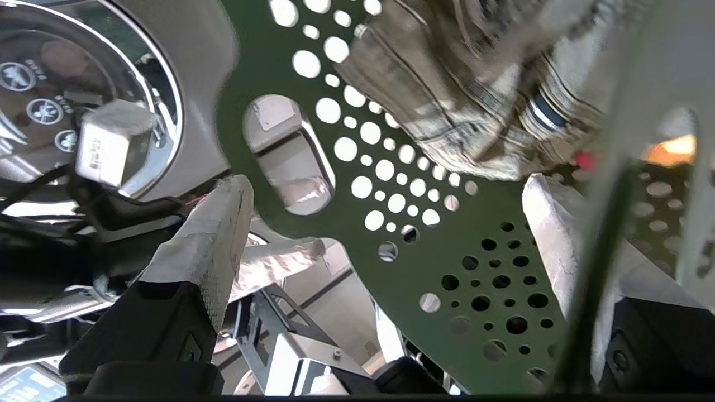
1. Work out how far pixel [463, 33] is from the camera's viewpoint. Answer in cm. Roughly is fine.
around 24 centimeters
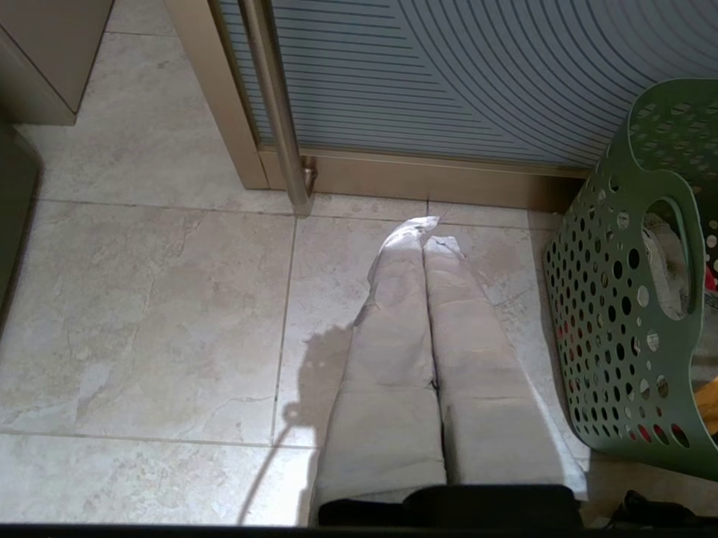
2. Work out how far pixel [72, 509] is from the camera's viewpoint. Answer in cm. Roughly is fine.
around 60 centimeters
